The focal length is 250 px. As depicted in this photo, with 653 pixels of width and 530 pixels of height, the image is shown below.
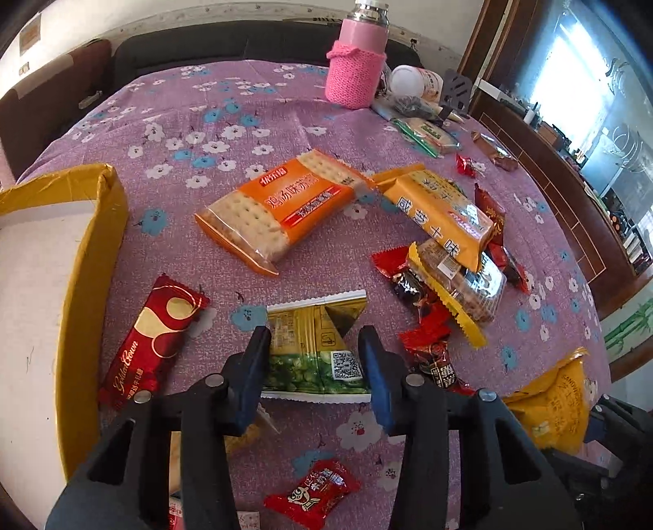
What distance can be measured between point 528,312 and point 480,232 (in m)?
0.120

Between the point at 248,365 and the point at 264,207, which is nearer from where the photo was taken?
the point at 248,365

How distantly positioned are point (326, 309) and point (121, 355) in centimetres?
11.0

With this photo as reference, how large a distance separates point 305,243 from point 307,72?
0.447 meters

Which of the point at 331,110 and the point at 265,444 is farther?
the point at 331,110

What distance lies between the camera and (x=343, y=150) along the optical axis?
239mm

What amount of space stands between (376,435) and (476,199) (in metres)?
0.245

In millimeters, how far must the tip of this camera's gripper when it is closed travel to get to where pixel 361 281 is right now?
52

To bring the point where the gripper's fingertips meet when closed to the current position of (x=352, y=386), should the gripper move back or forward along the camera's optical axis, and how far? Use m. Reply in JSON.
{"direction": "back", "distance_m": 0.036}

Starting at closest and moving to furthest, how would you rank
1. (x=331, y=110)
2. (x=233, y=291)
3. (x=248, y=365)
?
(x=248, y=365) → (x=233, y=291) → (x=331, y=110)

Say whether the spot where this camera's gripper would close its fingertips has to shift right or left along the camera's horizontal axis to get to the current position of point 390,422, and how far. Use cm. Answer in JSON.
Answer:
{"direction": "right", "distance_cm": 2.3}

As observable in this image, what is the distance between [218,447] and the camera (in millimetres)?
50

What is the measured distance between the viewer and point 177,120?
208 mm

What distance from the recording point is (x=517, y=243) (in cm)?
22.4

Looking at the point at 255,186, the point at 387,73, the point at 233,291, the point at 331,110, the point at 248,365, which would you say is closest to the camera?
the point at 248,365

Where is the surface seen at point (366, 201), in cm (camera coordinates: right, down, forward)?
(4.5, -5.6, 20.6)

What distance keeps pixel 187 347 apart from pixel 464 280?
0.541 ft

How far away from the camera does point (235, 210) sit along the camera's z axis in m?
0.151

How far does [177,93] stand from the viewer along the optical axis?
29.9 cm

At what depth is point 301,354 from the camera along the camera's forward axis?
0.105 m

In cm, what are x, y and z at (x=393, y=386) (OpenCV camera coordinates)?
(2.7, 4.0, 7.5)

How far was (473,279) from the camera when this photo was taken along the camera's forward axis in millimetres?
138

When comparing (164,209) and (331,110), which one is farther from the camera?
(331,110)

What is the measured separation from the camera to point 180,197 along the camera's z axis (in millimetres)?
175

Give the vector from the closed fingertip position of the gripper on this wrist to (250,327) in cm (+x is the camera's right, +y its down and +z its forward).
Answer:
(-3.5, -0.2, 0.2)

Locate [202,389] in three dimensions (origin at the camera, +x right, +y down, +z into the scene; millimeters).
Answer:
(-37, 40, 71)

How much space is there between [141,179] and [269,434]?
22.3 centimetres
